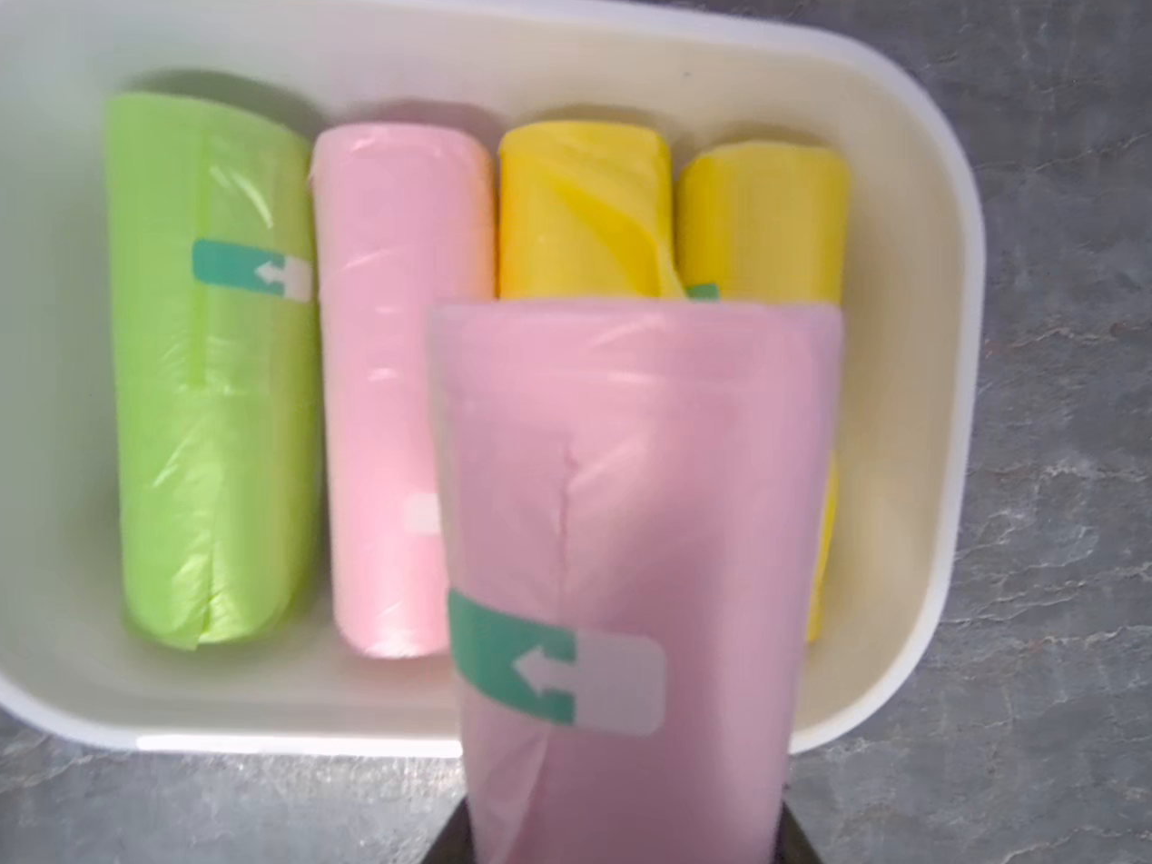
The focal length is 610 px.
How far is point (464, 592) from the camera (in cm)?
7.0
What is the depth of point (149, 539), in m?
0.156
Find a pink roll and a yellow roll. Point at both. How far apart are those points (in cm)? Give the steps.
Pink roll: pixel (398, 180), depth ≈ 15.4 cm
Yellow roll: pixel (585, 192), depth ≈ 15.7 cm
Gap across the image ≈ 4.7 cm
Depth gap = 15.7 − 15.4 = 0.3 cm
Total distance = √(gap across the image² + depth gap²) = √(4.7² + 0.3²) = 4.7 cm
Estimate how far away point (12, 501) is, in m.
0.156
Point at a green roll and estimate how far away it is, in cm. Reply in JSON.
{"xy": [204, 169], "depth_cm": 14.8}
